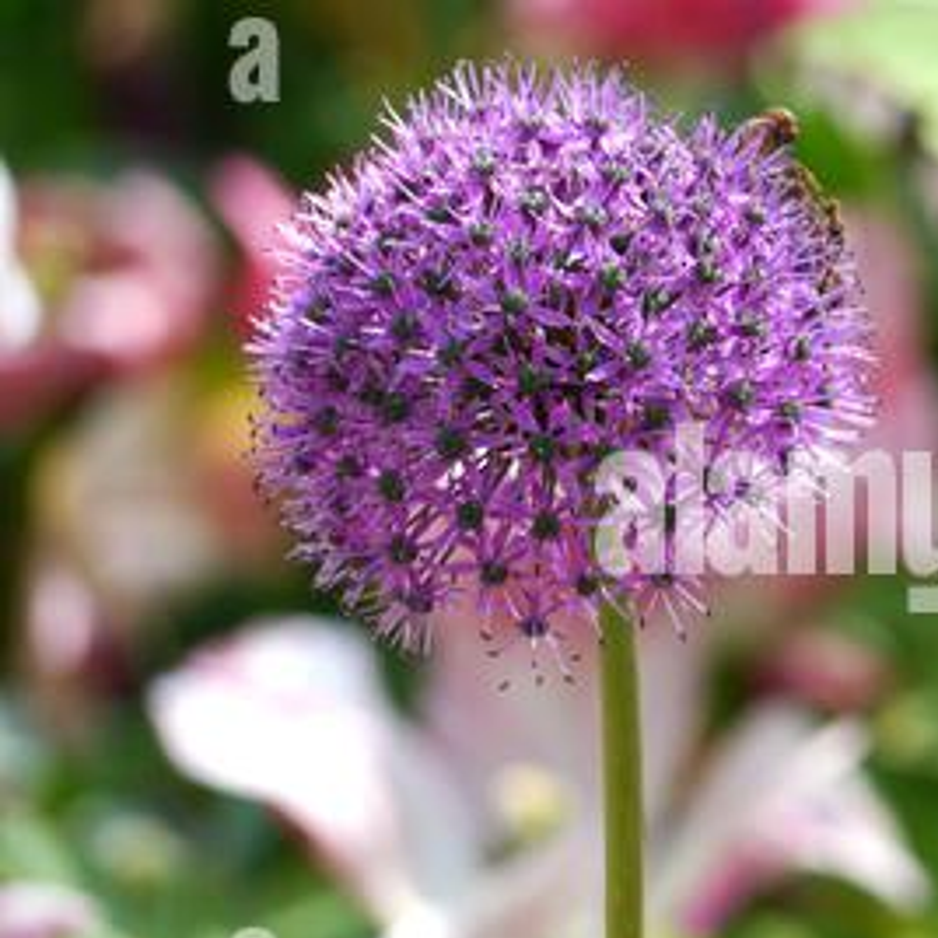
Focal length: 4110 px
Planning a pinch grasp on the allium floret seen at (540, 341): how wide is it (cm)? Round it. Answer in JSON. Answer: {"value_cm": 8}
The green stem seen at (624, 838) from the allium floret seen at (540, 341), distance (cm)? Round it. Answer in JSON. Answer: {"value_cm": 7}
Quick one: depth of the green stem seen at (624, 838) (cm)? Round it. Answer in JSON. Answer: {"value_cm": 55}
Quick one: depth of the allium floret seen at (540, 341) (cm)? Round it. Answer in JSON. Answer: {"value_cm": 56}
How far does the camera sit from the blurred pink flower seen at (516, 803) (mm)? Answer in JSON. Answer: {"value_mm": 838}
